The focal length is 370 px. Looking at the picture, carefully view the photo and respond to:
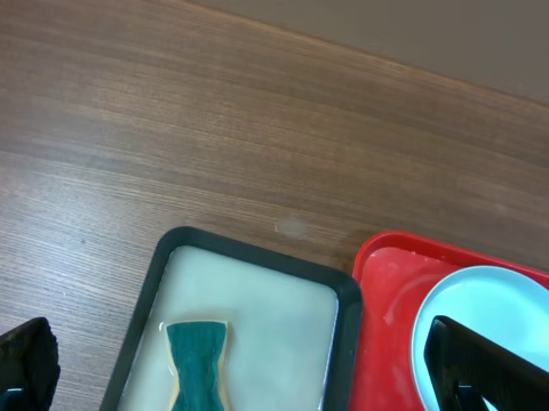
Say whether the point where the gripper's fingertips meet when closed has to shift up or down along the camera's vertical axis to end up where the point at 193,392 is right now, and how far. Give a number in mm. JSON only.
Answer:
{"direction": "down", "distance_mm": 115}

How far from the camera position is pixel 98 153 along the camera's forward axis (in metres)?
0.375

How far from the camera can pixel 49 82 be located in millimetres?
394

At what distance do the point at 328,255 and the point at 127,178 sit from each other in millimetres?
221

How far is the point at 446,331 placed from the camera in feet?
0.295

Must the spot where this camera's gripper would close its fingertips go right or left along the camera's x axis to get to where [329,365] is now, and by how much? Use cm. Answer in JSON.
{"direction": "right", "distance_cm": 5.9}

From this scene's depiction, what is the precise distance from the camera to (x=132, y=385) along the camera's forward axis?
0.992 ft

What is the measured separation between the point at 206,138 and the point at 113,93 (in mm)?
119

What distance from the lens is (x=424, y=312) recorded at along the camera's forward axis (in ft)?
1.205

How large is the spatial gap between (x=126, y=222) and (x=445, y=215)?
34.3cm

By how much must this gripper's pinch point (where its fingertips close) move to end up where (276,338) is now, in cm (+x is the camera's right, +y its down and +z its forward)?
(1.0, 8.8, 24.6)

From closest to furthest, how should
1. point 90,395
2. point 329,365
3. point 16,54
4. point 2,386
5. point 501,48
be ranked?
point 2,386 < point 90,395 < point 329,365 < point 16,54 < point 501,48

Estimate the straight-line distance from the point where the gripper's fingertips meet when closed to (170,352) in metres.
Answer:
0.236

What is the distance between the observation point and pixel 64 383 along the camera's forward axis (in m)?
0.297

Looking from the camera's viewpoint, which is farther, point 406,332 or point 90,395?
point 406,332

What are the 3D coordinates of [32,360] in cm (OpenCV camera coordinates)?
(-5.7, 3.6, 8.2)

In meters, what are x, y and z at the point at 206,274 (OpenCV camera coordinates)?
(-0.065, 0.066, 0.348)

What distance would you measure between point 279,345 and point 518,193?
336 mm

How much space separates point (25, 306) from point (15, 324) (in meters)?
0.017

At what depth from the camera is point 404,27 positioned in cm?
44.6

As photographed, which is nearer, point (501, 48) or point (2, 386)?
point (2, 386)

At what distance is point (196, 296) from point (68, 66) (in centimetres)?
30.2

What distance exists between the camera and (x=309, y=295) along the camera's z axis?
1.183ft

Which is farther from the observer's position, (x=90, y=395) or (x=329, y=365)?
(x=329, y=365)

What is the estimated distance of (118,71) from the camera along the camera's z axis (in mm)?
415

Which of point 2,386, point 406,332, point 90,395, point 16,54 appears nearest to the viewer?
point 2,386

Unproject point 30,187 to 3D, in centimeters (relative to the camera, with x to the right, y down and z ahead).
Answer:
(-24.4, -1.8, 34.8)
